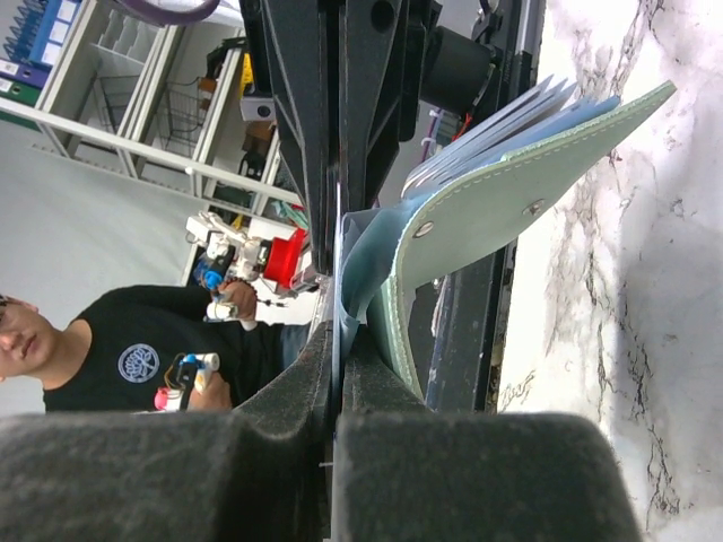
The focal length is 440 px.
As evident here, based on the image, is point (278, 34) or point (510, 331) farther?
point (510, 331)

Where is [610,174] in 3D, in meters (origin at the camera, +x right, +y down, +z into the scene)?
(0.135, -0.055, 0.241)

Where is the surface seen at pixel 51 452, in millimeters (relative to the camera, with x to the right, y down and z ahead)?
(-23, 13, 32)

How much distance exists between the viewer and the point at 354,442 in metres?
0.032

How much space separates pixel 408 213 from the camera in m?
0.129

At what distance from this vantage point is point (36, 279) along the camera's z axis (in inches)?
84.23

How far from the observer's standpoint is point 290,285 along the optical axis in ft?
3.499

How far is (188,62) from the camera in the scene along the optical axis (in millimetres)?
2161

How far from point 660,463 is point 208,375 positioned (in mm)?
933

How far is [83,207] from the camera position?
222.9 centimetres

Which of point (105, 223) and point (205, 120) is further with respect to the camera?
point (105, 223)

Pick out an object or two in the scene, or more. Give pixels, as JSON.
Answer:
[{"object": "open card holder", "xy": [507, 215]}]

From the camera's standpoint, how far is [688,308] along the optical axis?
18.1cm

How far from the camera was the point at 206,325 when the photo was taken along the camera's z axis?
112.9cm

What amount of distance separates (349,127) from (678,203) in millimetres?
158

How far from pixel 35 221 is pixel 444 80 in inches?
96.85

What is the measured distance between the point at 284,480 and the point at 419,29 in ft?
0.544

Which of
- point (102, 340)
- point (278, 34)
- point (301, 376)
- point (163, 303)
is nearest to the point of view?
point (301, 376)
